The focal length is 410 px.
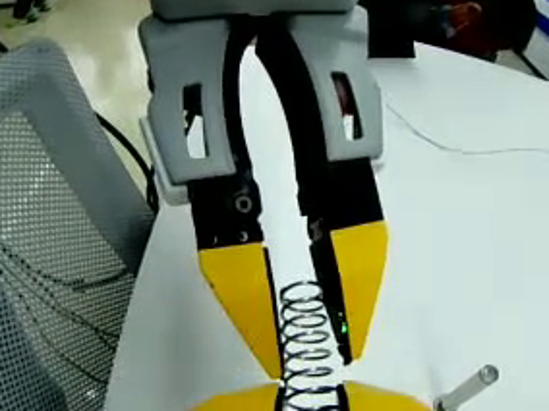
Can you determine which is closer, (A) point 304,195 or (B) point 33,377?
(A) point 304,195

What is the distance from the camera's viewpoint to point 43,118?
0.228 metres

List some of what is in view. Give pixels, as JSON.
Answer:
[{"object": "spring", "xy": [308, 363]}]

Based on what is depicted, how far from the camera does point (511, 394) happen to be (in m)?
0.233

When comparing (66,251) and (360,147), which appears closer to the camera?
(360,147)

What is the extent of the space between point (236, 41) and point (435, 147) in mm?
361

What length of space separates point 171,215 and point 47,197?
0.343ft

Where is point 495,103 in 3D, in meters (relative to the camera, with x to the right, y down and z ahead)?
(0.350, -0.163, 0.565)

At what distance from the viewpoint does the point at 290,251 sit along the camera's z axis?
0.309 metres

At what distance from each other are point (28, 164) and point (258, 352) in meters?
0.193

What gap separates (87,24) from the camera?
7.996 feet

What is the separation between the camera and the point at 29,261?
22.5 centimetres

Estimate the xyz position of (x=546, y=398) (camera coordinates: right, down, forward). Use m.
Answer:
(0.198, 0.148, 0.230)

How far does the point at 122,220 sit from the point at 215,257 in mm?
201

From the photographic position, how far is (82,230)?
0.272m

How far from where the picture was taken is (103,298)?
283 mm

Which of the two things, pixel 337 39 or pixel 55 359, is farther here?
pixel 55 359

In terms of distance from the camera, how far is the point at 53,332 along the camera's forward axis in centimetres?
23.3
